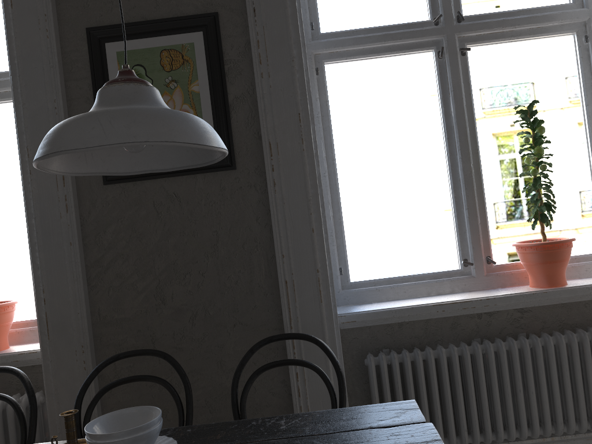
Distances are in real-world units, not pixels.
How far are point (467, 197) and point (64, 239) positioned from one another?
1.72 metres

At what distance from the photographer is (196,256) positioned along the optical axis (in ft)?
6.55

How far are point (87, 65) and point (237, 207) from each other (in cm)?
81

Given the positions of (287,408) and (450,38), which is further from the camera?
(450,38)

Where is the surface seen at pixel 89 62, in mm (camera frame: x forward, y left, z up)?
(2007, 897, 624)

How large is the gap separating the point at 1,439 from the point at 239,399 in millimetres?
1021

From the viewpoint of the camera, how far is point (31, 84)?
198 cm

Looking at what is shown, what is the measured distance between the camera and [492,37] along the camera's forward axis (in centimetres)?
239

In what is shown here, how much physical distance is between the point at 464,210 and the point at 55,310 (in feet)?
5.83

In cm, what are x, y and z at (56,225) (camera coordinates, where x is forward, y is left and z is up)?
(197, 101, -1)

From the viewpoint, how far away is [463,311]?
7.09 feet

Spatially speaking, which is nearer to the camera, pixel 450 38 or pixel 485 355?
pixel 485 355

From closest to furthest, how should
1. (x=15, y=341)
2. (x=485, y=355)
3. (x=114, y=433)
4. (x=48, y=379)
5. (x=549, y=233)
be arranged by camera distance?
(x=114, y=433) < (x=48, y=379) < (x=485, y=355) < (x=15, y=341) < (x=549, y=233)

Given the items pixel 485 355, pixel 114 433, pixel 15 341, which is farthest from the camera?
pixel 15 341

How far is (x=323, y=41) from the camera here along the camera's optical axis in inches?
93.3

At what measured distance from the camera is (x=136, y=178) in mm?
1987

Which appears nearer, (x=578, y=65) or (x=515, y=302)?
(x=515, y=302)

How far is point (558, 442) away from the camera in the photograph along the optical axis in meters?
2.15

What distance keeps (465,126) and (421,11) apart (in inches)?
164

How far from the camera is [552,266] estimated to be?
2.17 m

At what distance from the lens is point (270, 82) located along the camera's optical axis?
6.46 feet

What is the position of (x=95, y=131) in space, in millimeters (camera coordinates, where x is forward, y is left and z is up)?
(888, 387, 157)

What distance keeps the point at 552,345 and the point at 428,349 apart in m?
0.50
